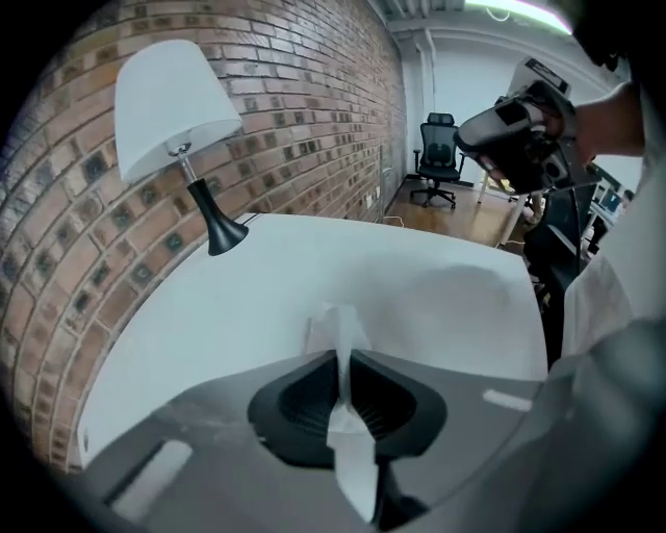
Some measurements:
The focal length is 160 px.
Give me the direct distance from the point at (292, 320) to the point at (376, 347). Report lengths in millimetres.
81 millimetres
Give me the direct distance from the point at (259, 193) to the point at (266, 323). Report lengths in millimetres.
432 millimetres
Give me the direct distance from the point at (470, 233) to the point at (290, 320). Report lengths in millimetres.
1911 millimetres
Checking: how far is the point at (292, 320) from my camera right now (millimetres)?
146 millimetres
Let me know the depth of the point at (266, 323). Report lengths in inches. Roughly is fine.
6 inches
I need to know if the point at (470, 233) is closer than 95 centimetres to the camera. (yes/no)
no
